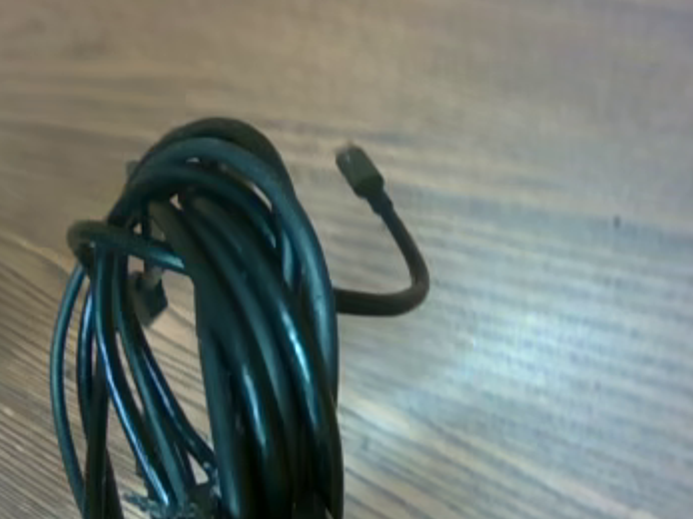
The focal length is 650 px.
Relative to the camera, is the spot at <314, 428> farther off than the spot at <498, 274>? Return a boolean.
false
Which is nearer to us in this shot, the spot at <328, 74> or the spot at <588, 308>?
the spot at <588, 308>
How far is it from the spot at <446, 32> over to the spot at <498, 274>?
around 12.5 cm
